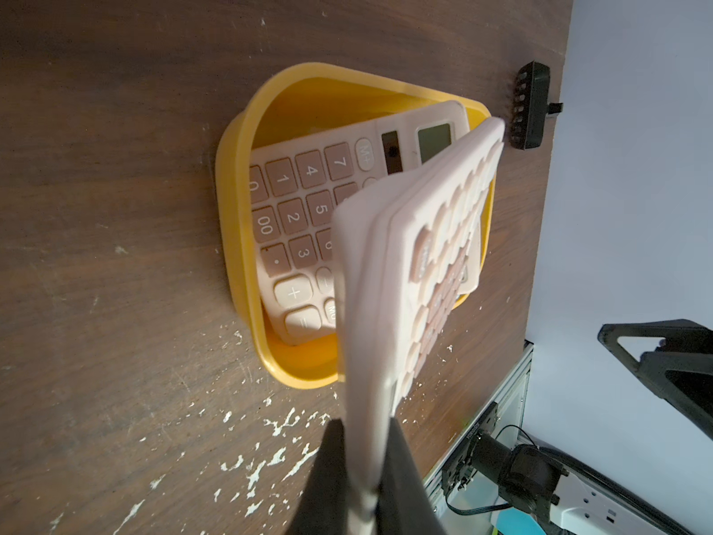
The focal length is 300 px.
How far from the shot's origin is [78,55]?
0.426 ft

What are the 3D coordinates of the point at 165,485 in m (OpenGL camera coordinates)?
(-0.126, -0.135, -0.197)

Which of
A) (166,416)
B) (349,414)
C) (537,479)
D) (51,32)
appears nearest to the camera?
(349,414)

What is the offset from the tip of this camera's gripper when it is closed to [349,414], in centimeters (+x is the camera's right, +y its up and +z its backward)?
(-0.1, 1.7, 2.4)

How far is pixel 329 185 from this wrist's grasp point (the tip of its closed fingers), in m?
0.121

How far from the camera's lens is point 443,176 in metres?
0.088

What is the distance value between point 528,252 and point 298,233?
0.566 meters

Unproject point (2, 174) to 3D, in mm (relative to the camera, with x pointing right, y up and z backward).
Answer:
(-147, 36, -123)

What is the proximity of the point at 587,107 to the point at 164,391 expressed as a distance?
730 millimetres

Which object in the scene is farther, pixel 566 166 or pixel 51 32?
pixel 566 166

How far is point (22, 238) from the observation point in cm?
13.0

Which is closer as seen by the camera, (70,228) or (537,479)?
(70,228)

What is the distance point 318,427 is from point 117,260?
21.5 cm

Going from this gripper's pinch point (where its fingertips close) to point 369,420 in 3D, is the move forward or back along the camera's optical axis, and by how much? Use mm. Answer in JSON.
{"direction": "back", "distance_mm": 26}

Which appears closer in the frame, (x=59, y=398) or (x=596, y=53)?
(x=59, y=398)

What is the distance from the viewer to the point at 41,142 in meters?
0.128

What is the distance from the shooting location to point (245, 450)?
0.771 feet

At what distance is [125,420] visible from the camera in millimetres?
173

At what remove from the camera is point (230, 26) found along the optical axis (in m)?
0.166

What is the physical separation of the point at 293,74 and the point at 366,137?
0.182ft

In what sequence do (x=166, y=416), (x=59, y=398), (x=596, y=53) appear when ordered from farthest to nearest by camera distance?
(x=596, y=53) → (x=166, y=416) → (x=59, y=398)

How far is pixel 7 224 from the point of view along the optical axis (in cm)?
12.7

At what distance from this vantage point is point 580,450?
734 mm

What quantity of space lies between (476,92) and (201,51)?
0.304 meters

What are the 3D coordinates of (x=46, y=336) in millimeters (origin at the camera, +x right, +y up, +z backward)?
(-149, -31, -143)

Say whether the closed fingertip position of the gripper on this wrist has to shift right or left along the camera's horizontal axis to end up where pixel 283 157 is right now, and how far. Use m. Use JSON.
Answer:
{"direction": "left", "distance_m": 0.038}

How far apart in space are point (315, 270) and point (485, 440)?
54.9cm
